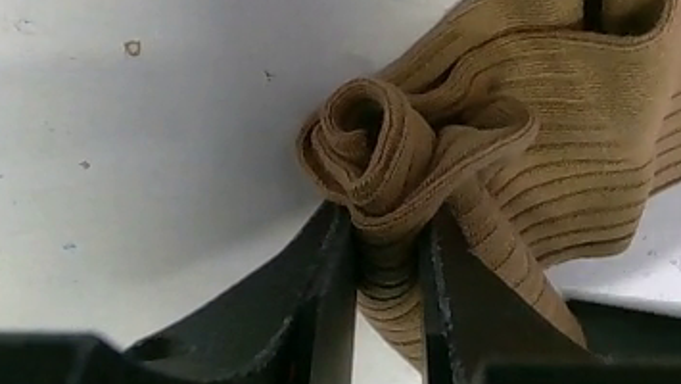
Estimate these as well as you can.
how far from the tan-brown ribbed fabric sock are the gripper tips right now
[millimetres]
51mm.
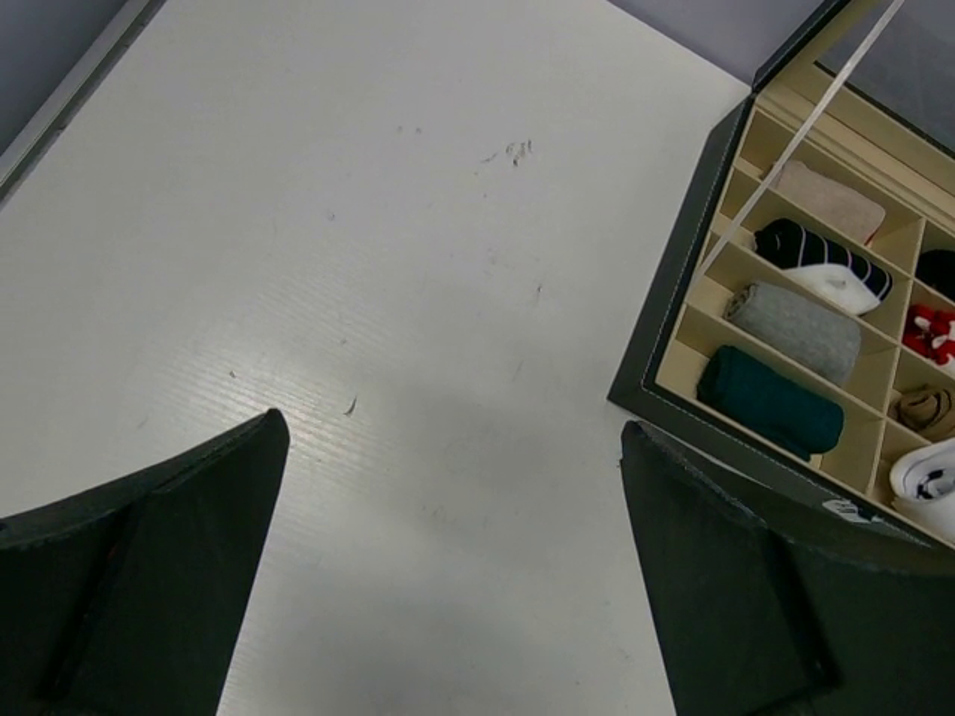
how far from the teal roll seen at (740, 387) are the gripper tips right now
[millimetres]
280mm.
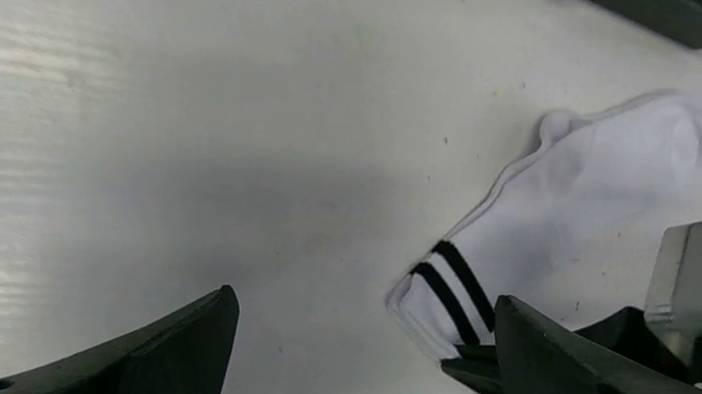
how far from the white sock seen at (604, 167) are the gripper tips right now
[millimetres]
258mm.
